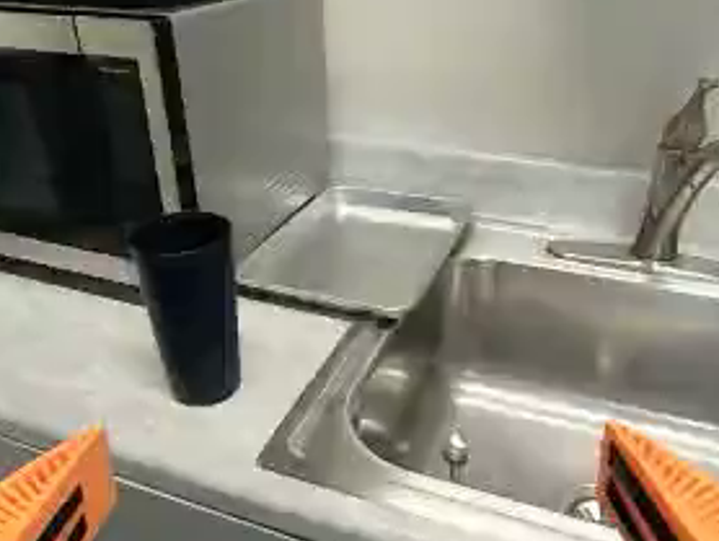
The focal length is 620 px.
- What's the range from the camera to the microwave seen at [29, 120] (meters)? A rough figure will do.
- 0.66 m
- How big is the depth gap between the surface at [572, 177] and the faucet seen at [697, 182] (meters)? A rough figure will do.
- 0.19 m
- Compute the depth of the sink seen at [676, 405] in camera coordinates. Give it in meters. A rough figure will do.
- 0.82 m
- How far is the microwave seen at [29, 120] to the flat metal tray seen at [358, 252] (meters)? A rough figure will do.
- 0.42 m
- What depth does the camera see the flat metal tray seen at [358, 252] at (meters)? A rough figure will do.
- 0.85 m
